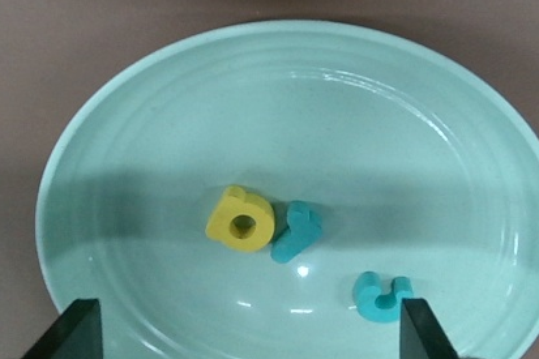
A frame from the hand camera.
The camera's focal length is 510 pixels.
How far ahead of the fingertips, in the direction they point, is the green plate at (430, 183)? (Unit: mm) Roughly 36 mm
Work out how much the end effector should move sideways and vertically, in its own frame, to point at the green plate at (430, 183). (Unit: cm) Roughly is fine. Right 7 cm and up 3 cm
